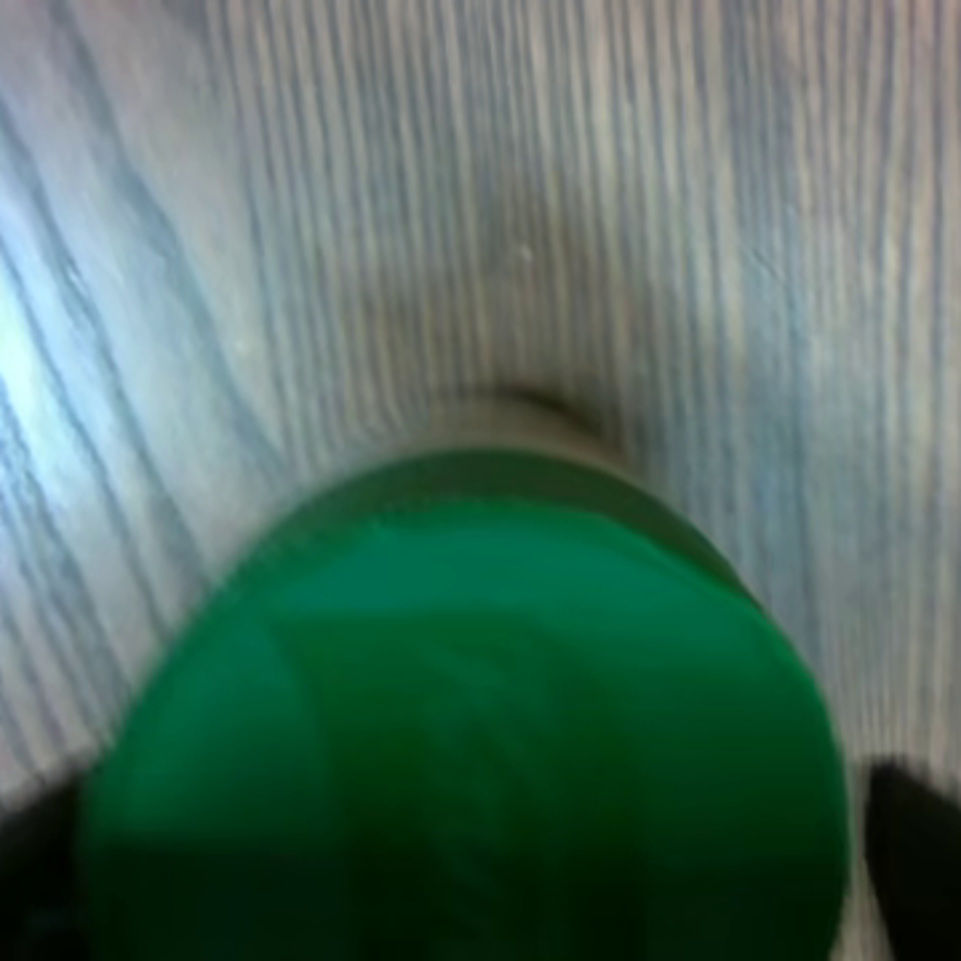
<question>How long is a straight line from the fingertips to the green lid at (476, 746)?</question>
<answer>2.9 cm</answer>
